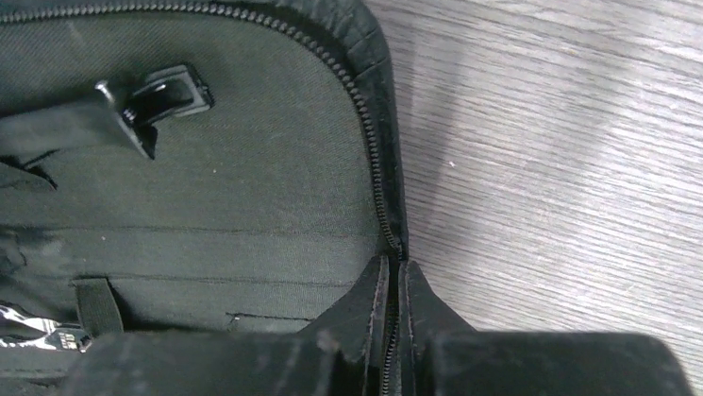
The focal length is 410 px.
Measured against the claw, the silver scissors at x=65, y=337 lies left.
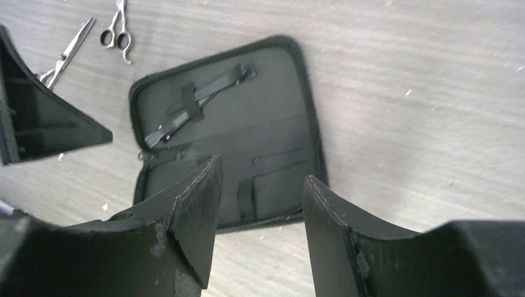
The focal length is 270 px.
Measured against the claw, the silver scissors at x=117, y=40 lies left.
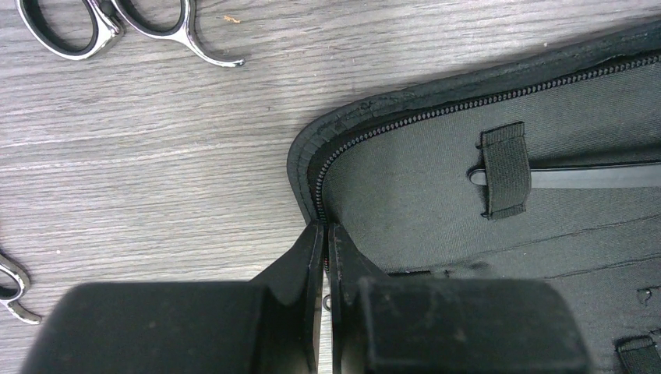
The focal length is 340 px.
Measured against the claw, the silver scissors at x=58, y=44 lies left.
